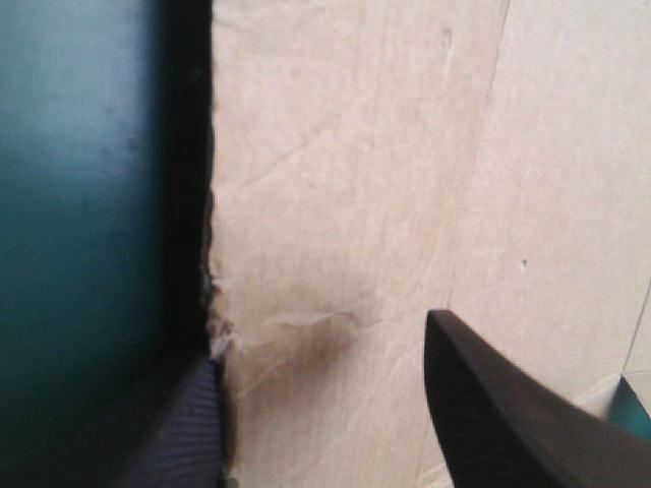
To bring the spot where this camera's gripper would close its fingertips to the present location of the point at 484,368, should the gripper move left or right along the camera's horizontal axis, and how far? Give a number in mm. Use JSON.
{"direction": "right", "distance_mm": 27}

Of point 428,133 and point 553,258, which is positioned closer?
point 428,133

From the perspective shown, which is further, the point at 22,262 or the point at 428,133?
the point at 428,133

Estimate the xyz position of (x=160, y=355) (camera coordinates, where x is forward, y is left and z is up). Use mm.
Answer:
(104, 33, -28)

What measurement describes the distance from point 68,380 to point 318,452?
7.3cm

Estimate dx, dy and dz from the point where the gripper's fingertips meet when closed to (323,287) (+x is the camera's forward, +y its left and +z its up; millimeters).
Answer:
(0, 1, 15)

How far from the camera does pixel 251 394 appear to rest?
113 millimetres

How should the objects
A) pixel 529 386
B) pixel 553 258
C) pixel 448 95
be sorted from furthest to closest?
pixel 553 258
pixel 448 95
pixel 529 386

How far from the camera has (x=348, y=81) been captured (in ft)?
0.35

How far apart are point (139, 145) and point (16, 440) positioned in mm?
58

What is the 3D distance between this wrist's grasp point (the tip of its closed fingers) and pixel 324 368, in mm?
12

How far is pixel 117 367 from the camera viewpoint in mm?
99

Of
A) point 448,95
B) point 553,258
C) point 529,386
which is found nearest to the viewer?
point 529,386

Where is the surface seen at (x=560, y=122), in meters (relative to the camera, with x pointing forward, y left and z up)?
(0.163, -0.077, 0.031)

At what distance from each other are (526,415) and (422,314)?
81mm

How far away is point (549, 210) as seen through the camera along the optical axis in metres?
0.18

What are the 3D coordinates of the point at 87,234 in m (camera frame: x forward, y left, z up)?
(0.088, 0.040, -0.003)

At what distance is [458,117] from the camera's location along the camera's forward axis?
5.21 inches

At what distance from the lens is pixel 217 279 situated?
0.10 meters

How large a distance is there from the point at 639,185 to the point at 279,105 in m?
0.19

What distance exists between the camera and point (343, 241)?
4.70 inches

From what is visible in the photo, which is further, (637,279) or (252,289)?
(637,279)

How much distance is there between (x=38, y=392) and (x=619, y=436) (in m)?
0.09

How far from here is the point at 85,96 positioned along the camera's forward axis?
0.08 m

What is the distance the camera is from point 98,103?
8.2 cm

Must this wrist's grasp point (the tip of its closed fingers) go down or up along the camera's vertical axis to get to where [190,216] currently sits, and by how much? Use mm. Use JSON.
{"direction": "up", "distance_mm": 32}
